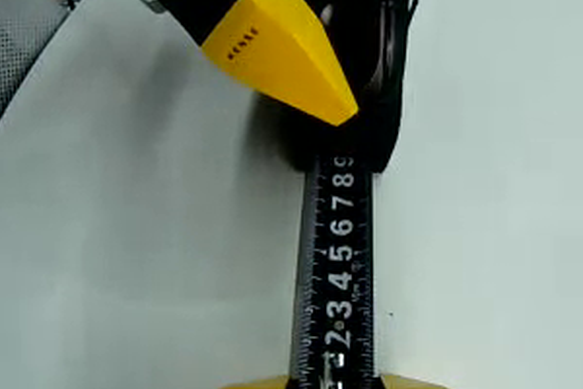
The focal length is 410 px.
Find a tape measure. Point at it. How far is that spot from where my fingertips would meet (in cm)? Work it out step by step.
Where the fingertips would meet: pixel (334, 372), depth: about 12.5 cm
Tape measure: pixel (335, 319), depth: about 12.2 cm
Ahead = object depth - fingertip depth = 12.2 - 12.5 = -0.3 cm
Right of the fingertips: about 0.0 cm
Down from the fingertips: about -2.0 cm
Distance = sqrt(ahead^2 + right^2 + down^2) = sqrt((-0.3)^2 + 0.0^2 + (-2.0)^2) = 2.0 cm
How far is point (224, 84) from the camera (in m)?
0.20
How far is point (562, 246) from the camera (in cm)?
14.7
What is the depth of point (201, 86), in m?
0.20
